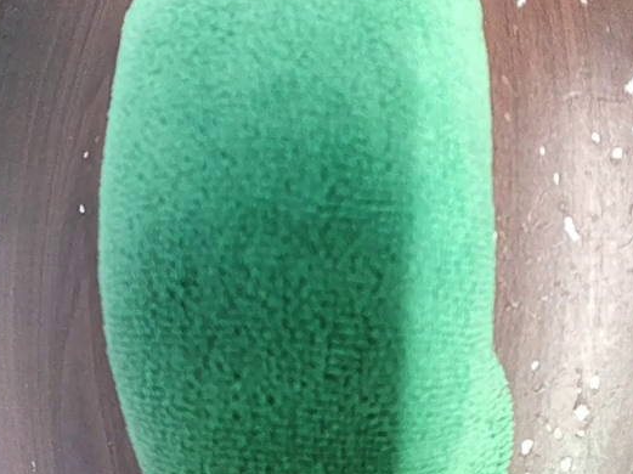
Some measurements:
How far from the camera would you say pixel (540,37) is in inches? No need to be exact. Digits only.
4

Compute the depth of pixel (43,55) in camera coordinates. (Unit: inches) No need to be exact. Digits only.
6

Looking at this photo, what's the depth of pixel (17,45) in inches? No need to be exact. Digits only.
7

What is the depth value of pixel (86,473) in inches? No need to be exact. Digits only.
5

What distance is pixel (623,252) from the camera at in inches? No need to be exact. Digits only.
3

